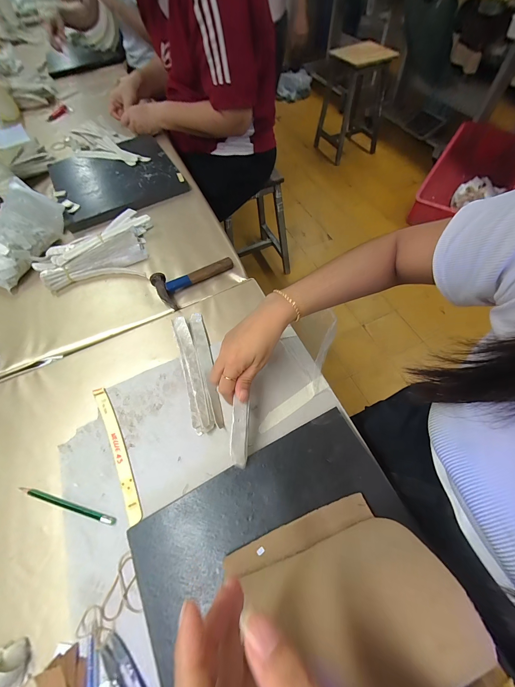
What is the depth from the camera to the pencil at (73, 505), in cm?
35.0
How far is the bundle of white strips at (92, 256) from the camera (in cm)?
57.2
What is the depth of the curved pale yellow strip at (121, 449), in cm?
38.3
